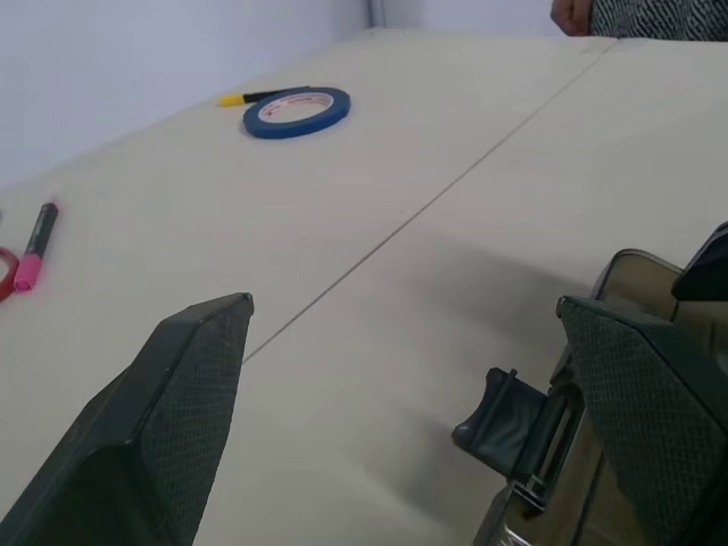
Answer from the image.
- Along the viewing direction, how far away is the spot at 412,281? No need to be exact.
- About 25cm from the camera.
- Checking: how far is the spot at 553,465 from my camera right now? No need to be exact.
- About 14cm from the camera.
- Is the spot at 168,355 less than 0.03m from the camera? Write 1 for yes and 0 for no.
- 0
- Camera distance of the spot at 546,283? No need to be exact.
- Somewhere near 23cm.
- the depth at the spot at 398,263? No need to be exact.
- It's 27cm away.
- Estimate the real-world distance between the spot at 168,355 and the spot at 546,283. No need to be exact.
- 21cm
